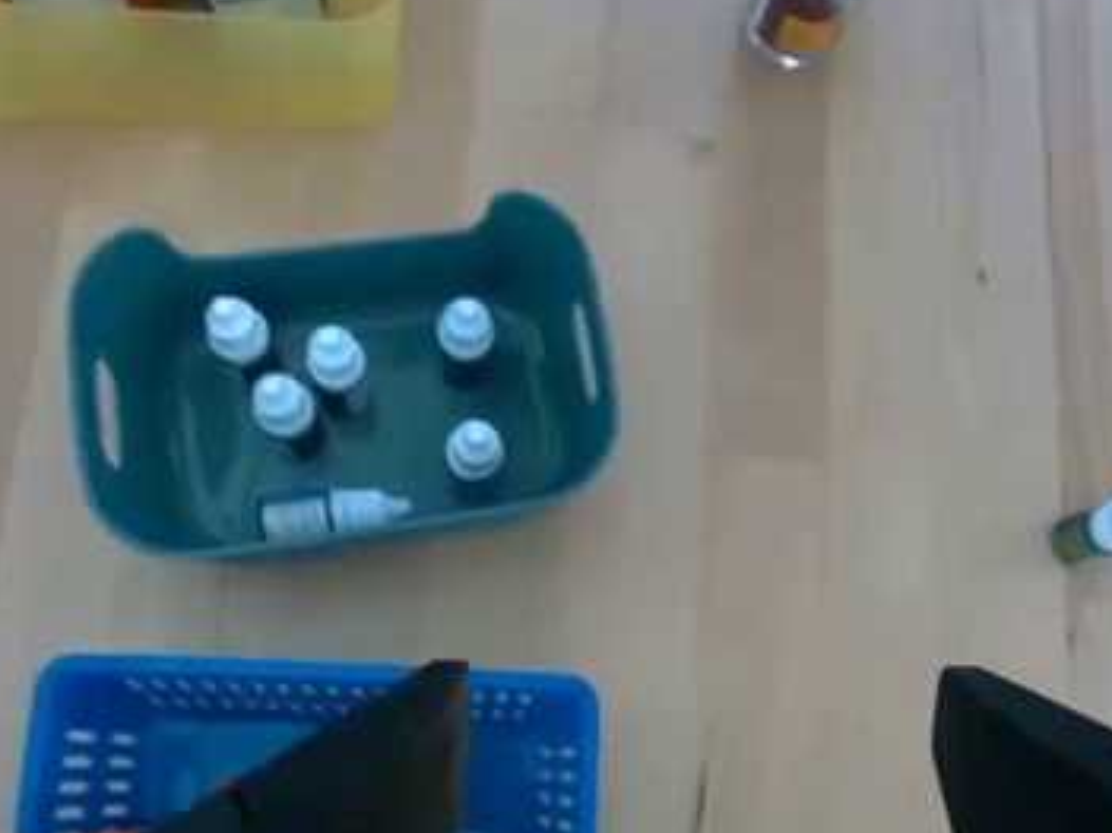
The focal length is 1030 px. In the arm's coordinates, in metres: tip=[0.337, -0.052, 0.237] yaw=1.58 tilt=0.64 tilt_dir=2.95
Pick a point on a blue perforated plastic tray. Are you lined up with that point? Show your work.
Blue perforated plastic tray: at (546, 821)
Going straight down, the gripper lands at: (532, 784)
Gap right in the image ≈ 0.004 m
Gap up in the image ≈ -0.011 m
Image right, in the arm's axes = (cos(yaw), sin(yaw)) = (cos(1.58), sin(1.58)) = (-0.009, 1.000)
Image up, in the arm's axes = (-sin(yaw), cos(yaw)) = (-1.000, -0.009)
Move = gap right × image right + gap up × image up = 0.004 × (-0.009, 1.000) + (-0.011) × (-1.000, -0.009) = (0.011, 0.004) m
Goal = tip + move = (0.337, -0.052) + (0.011, 0.004) = (0.348, -0.048) m
Length of the move = √(0.011² + 0.004²) = 0.012 m
Lined up (within 0.02 m)? 0.012 < 0.02, so yes
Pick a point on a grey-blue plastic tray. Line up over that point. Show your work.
Grey-blue plastic tray: at (140, 470)
Going straight down, the gripper lands at: (532, 784)
Gap right in the image ≈ -0.126 m
Gap up in the image ≈ 0.093 m
Image right, in the arm's axes = (cos(yaw), sin(yaw)) = (cos(1.58), sin(1.58)) = (-0.009, 1.000)
Image up, in the arm's axes = (-sin(yaw), cos(yaw)) = (-1.000, -0.009)
Move = gap right × image right + gap up × image up = -0.126 × (-0.009, 1.000) + 0.093 × (-1.000, -0.009) = (-0.092, -0.127) m
Goal = tip + move = (0.337, -0.052) + (-0.092, -0.127) = (0.245, -0.179) m
Length of the move = √((-0.092)² + (-0.127)²) = 0.157 m
Lined up already (within 0.02 m)? 0.157 ≥ 0.02, so no
